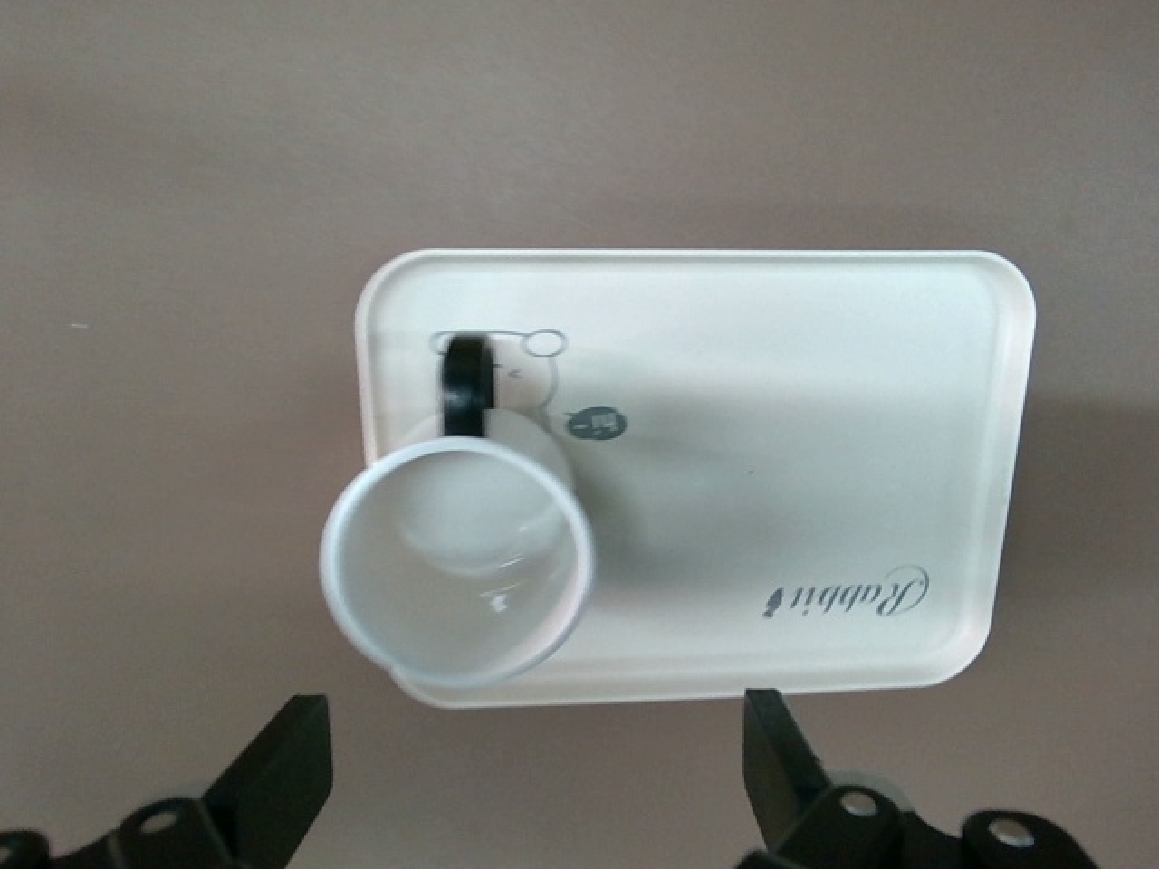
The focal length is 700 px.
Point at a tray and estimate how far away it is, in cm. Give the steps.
Location: (786, 424)
Opposite edges: (695, 252), (695, 696)
Span in pixels = 696 − 252 = 444 px
Actual span ≈ 22.1 cm
Depth = focal length × actual span ÷ span in pixels = 700 × 22.1 ÷ 444 = 34.8 cm
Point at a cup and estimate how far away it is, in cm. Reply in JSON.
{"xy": [457, 560], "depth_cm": 33.6}
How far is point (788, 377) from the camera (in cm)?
32.7
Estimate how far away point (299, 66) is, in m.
0.28
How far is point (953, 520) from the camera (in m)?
0.35
